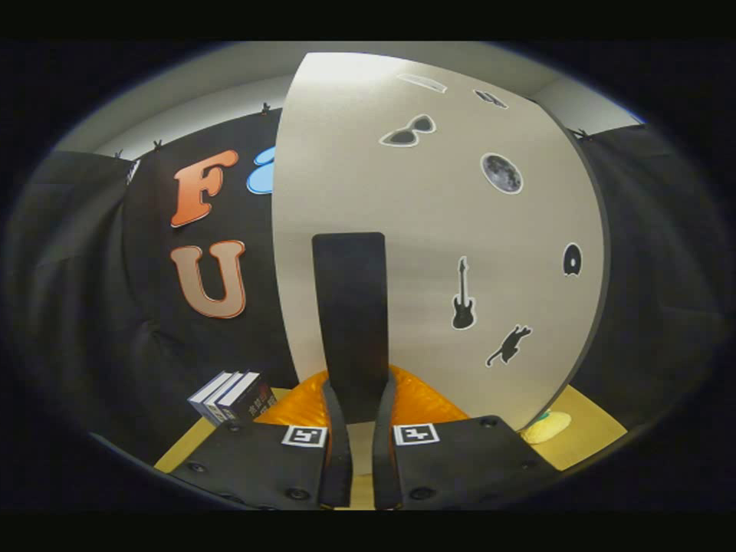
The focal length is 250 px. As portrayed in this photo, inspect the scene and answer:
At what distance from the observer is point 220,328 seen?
83.3 centimetres

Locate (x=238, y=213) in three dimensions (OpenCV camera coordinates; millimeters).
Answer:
(-447, -253, 765)

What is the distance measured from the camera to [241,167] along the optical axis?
741 millimetres

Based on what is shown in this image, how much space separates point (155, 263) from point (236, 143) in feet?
2.200

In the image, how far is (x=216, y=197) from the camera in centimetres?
75.9

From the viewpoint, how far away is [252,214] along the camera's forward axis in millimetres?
762

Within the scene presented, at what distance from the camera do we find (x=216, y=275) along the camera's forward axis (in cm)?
80.1

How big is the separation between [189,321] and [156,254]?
377mm

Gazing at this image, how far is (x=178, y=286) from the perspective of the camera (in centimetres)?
81.5

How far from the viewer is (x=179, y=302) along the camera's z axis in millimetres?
826

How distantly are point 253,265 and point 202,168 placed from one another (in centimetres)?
52.4

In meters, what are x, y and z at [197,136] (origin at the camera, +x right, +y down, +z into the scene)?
(-0.729, -0.710, 0.725)

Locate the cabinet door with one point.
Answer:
(433,245)

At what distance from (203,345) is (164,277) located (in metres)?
0.375

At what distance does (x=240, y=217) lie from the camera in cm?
76.6
